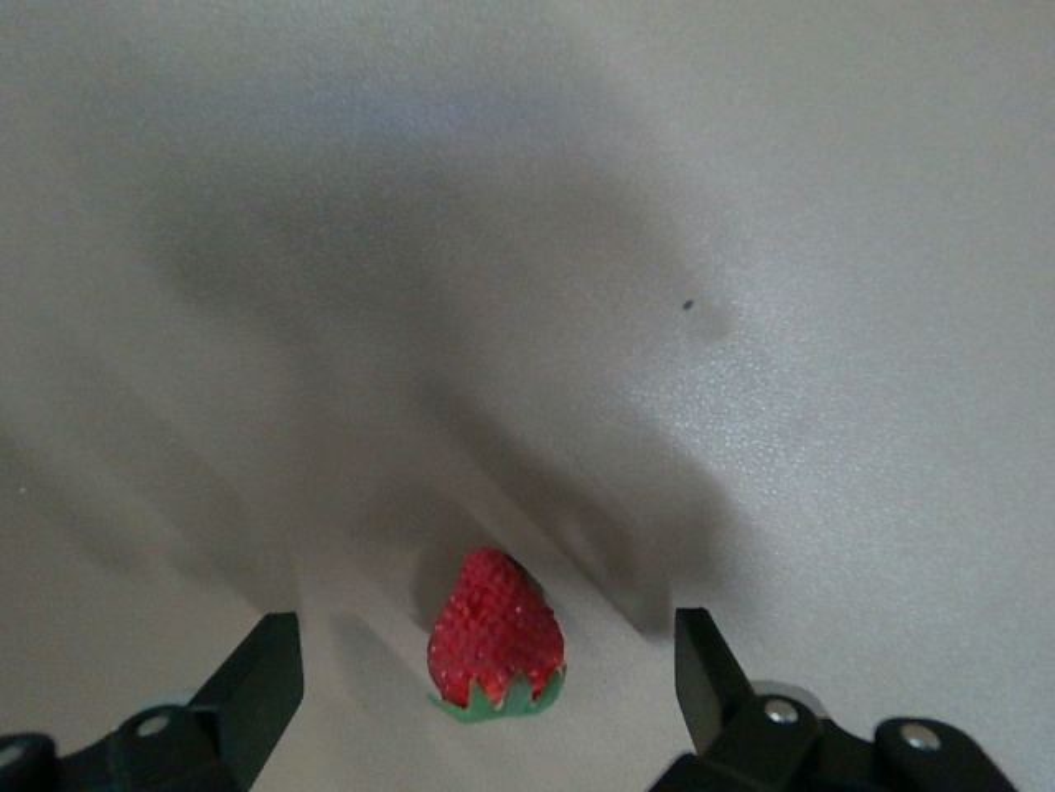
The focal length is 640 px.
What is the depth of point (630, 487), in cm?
14.9
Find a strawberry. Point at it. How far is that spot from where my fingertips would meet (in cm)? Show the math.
Where the fingertips would meet: at (489, 631), depth ≈ 16.4 cm
Strawberry: at (497, 642), depth ≈ 13.9 cm
Forward = object depth - fingertip depth = 13.9 - 16.4 = -2.5 cm
Right of the fingertips ≈ 0.3 cm
Down from the fingertips ≈ -0.7 cm
Total distance = sqrt(forward^2 + right^2 + down^2) = sqrt((-2.5)^2 + 0.3^2 + (-0.7)^2) = 2.6 cm
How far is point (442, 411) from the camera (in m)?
0.148
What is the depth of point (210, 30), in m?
0.134
